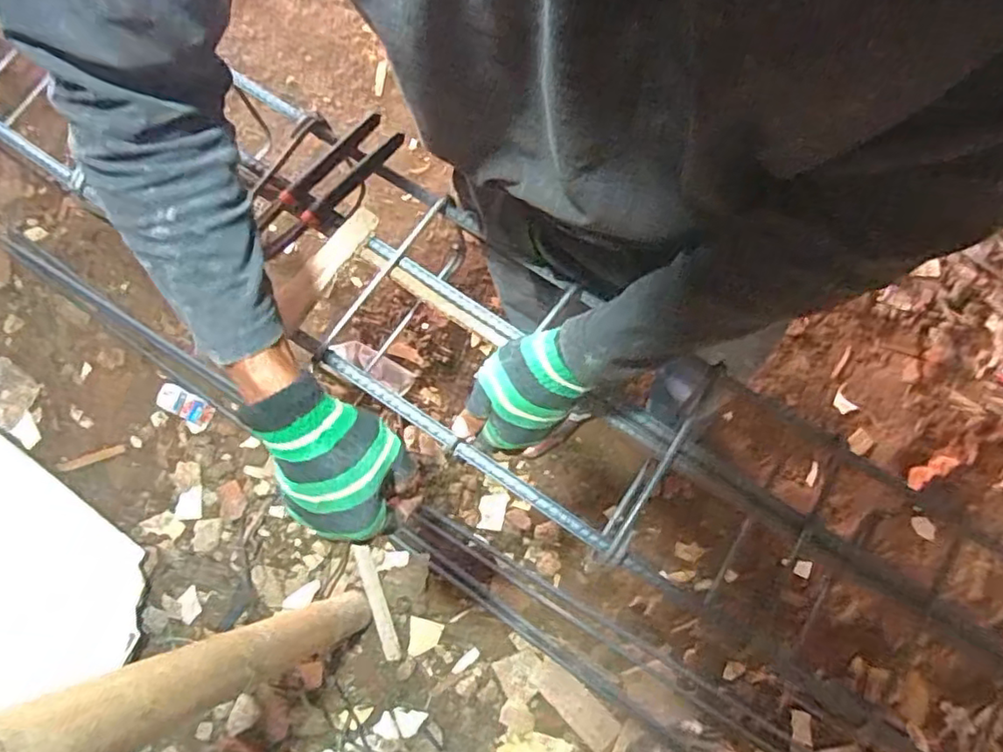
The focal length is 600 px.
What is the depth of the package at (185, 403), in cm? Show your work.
Edges: (158, 391), (210, 422)
Actual span: about 13.5 cm
Span in the image = sqrt((210 - 158)^2 + (422 - 391)^2) = 61 px
Depth = focal length * actual span / span in the image = 600 * 13.5 / 61 = 132.8 cm
